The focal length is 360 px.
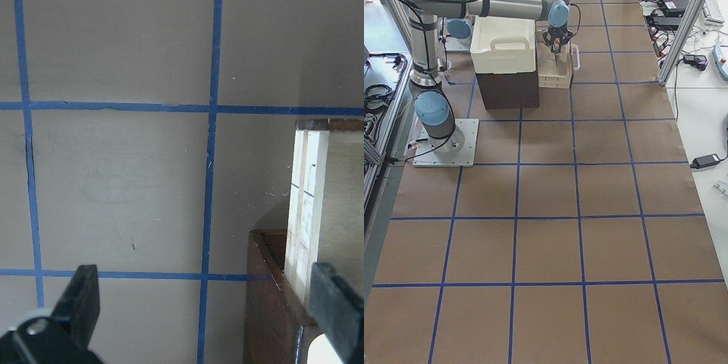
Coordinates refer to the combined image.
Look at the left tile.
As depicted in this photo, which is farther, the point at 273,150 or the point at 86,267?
the point at 273,150

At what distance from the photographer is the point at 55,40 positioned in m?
0.431

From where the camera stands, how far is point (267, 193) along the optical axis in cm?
47.9

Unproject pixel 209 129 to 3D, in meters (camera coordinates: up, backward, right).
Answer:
(0.067, -0.459, 0.035)

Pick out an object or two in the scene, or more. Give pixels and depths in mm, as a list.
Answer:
- brown cabinet [272,304]: 366 mm

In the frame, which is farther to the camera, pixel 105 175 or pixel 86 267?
pixel 105 175

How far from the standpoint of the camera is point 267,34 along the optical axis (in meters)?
0.432

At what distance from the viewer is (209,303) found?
51.8cm

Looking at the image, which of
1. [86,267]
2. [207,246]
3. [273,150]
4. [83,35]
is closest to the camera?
[86,267]

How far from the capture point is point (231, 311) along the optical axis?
1.710 feet

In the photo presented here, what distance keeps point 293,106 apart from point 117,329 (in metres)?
0.403

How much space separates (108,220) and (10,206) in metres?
0.134

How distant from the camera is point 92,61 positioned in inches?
17.22

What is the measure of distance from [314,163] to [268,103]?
0.552ft

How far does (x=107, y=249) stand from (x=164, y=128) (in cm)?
18.9

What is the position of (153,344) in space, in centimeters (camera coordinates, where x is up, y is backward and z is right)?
(-24.5, -53.4, -4.3)

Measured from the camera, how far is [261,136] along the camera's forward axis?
0.461 metres

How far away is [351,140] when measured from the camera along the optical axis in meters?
0.335
